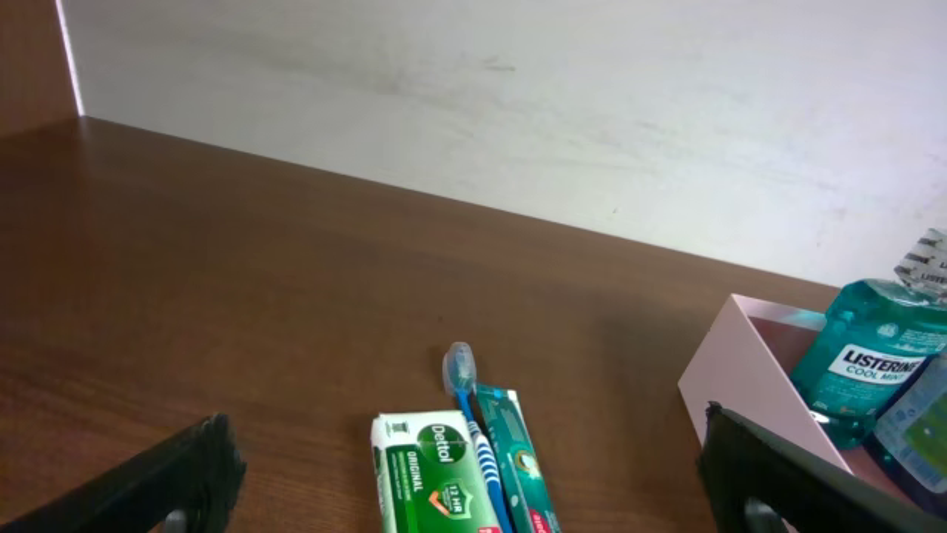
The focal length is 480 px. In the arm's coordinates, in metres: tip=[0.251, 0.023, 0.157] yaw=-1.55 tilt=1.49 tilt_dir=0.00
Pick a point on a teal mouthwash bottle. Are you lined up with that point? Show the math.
Teal mouthwash bottle: pixel (882, 333)
Spot straight below the gripper: below the picture
Gap right in the picture ≈ 0.276 m
Gap up in the picture ≈ 0.173 m
Picture right, in the arm's axes = (cos(yaw), sin(yaw)) = (cos(-1.55), sin(-1.55)) = (0.021, -1.000)
Picture up, in the arm's axes = (-sin(yaw), cos(yaw)) = (1.000, 0.021)
Move = gap right * picture right + gap up * picture up = 0.276 * (0.021, -1.000) + 0.173 * (1.000, 0.021) = (0.179, -0.272) m
New position = tip + move = (0.251, 0.023) + (0.179, -0.272) = (0.430, -0.249) m
Distance to move = sqrt(0.179^2 + (-0.272)^2) = 0.326 m
Lined up (within 0.02 m)? 0.326 >= 0.02, so no
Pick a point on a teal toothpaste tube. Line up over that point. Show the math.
Teal toothpaste tube: pixel (524, 486)
Spot straight below the gripper: below the picture
Gap right in the picture ≈ 0.060 m
Gap up in the picture ≈ 0.101 m
Picture right, in the arm's axes = (cos(yaw), sin(yaw)) = (cos(-1.55), sin(-1.55)) = (0.021, -1.000)
Picture up, in the arm's axes = (-sin(yaw), cos(yaw)) = (1.000, 0.021)
Move = gap right * picture right + gap up * picture up = 0.060 * (0.021, -1.000) + 0.101 * (1.000, 0.021) = (0.102, -0.058) m
New position = tip + move = (0.251, 0.023) + (0.102, -0.058) = (0.353, -0.035) m
Distance to move = sqrt(0.102^2 + (-0.058)^2) = 0.117 m
Lined up before moving (within 0.02 m)? 0.117 >= 0.02, so no
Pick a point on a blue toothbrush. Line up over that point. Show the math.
Blue toothbrush: pixel (459, 370)
Spot straight below the gripper: below the picture
Gap right in the picture ≈ 0.021 m
Gap up in the picture ≈ 0.183 m
Picture right, in the arm's axes = (cos(yaw), sin(yaw)) = (cos(-1.55), sin(-1.55)) = (0.021, -1.000)
Picture up, in the arm's axes = (-sin(yaw), cos(yaw)) = (1.000, 0.021)
Move = gap right * picture right + gap up * picture up = 0.021 * (0.021, -1.000) + 0.183 * (1.000, 0.021) = (0.183, -0.017) m
New position = tip + move = (0.251, 0.023) + (0.183, -0.017) = (0.434, 0.006) m
Distance to move = sqrt(0.183^2 + (-0.017)^2) = 0.184 m
Lined up before moving (within 0.02 m)? 0.184 >= 0.02, so no
